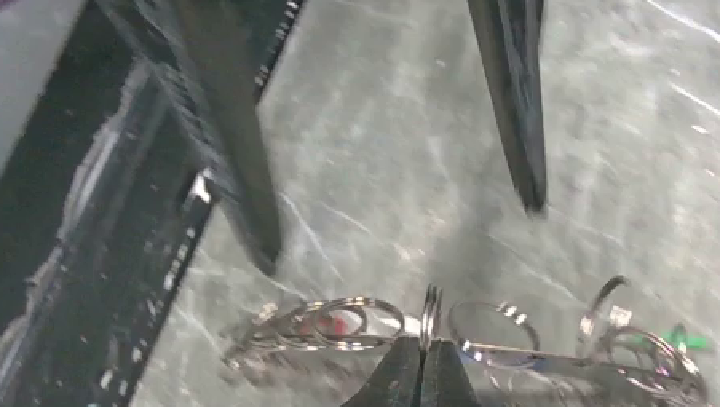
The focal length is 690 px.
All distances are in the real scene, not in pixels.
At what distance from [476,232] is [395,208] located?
40 mm

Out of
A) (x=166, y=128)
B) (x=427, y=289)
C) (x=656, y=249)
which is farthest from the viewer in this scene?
(x=166, y=128)

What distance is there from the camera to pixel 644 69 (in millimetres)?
306

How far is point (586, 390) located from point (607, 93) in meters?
0.133

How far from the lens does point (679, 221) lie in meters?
0.281

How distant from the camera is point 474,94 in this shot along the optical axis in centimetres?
32.7

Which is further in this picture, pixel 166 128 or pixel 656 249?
pixel 166 128

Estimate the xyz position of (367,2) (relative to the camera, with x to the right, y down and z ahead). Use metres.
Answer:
(0.005, -0.100, 0.360)

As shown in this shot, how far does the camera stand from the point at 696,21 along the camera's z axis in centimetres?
30.5

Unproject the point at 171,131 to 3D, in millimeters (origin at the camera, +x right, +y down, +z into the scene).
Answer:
(-93, -35, 368)

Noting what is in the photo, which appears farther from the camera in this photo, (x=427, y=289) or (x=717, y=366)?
(x=427, y=289)

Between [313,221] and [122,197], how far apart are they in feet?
0.333

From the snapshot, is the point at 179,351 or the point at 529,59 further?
the point at 179,351

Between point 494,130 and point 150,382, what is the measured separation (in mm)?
199

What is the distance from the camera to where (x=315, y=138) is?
0.346 meters

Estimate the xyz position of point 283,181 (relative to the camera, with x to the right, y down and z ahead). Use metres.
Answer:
(-0.036, -0.010, 0.343)

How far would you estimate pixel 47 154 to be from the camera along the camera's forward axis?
383 millimetres

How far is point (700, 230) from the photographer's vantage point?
0.909 feet

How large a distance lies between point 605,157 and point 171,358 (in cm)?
22.0

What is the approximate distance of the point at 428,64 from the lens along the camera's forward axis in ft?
1.114

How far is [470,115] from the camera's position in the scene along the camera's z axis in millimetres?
325

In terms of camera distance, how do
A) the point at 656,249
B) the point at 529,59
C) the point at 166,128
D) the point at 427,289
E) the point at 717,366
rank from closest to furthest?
the point at 529,59 < the point at 717,366 < the point at 656,249 < the point at 427,289 < the point at 166,128

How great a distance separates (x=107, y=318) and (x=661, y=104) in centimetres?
27.8
